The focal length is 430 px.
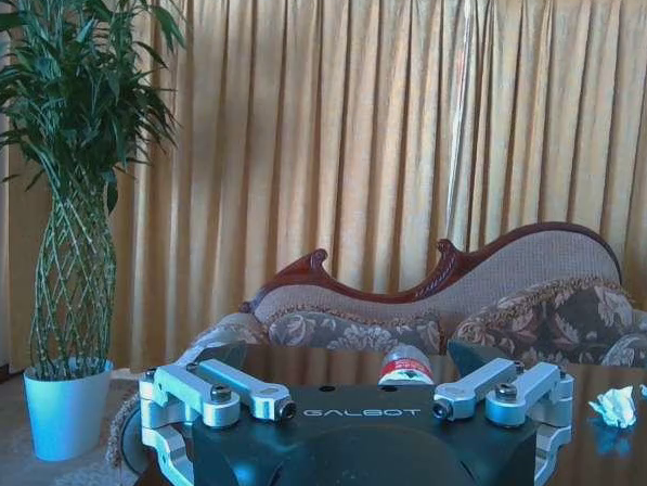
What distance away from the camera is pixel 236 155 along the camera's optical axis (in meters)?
2.428

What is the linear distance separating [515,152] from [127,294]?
2.376 m

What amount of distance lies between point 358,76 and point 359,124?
264mm

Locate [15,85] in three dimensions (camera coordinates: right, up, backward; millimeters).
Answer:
(-1137, 582, -1583)

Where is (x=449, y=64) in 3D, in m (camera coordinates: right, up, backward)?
(0.699, 0.990, -2.370)

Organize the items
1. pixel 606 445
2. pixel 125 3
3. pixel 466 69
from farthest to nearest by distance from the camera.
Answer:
pixel 466 69
pixel 125 3
pixel 606 445

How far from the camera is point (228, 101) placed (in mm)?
2407

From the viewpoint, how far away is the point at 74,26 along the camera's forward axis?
1.891 m

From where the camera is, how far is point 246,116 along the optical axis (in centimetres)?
241.3

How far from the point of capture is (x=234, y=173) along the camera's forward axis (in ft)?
7.990

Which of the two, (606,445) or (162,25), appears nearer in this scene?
(606,445)

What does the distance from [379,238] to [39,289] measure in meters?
1.642

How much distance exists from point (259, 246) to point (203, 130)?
0.725m

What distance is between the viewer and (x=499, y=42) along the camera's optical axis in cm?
239.4

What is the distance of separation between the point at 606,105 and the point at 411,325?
181.1cm

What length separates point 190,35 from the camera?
2.364 metres

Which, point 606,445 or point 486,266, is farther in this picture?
point 486,266

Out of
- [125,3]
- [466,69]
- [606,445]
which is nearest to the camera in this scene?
[606,445]

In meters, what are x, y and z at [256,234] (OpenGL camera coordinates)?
(-0.384, 0.046, -2.459)

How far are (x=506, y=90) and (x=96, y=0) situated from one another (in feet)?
6.792

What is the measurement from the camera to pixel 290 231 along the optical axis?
2.443 m

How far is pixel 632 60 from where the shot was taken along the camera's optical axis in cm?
238.6

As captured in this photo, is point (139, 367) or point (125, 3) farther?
point (139, 367)
